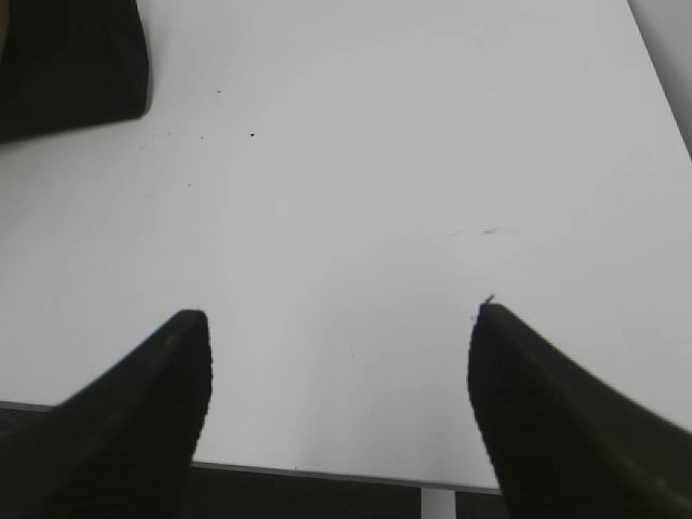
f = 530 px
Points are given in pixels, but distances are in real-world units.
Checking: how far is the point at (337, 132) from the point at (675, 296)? Just about 27.5 centimetres.
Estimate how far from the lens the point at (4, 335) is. 34.6 centimetres from the camera.
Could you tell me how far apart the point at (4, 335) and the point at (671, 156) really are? Estimated: 50.4 centimetres.
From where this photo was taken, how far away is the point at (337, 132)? That's 44.2 centimetres.
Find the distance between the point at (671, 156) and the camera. Its depth is about 42.8 centimetres.
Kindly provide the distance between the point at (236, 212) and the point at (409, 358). I'd say 16.7 centimetres.
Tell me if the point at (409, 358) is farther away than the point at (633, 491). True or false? True.
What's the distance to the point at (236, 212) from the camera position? 39.8 centimetres, roughly.
